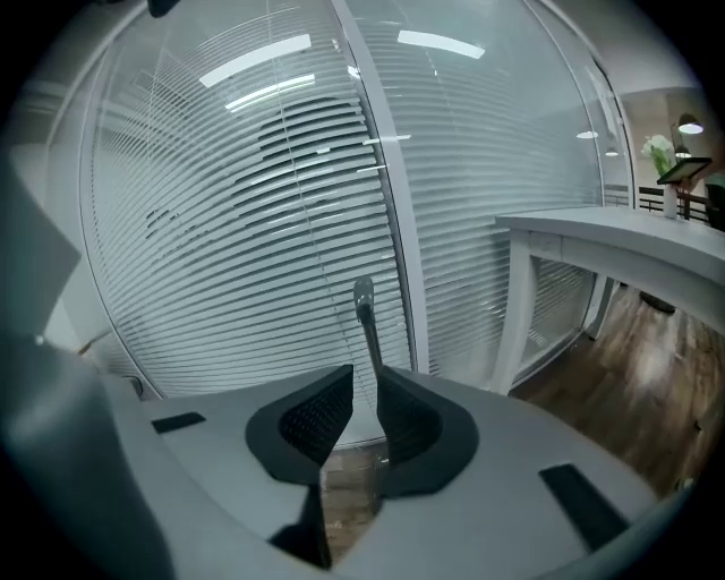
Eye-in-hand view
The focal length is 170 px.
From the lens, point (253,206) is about 0.27m away.
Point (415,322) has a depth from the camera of 0.36m.
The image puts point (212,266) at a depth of 0.29m.
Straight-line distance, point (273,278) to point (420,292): 0.30m.
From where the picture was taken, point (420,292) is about 0.33m away.
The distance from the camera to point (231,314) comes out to 0.33m.
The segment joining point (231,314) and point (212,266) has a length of 0.11m.
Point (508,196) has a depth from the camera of 0.29m.
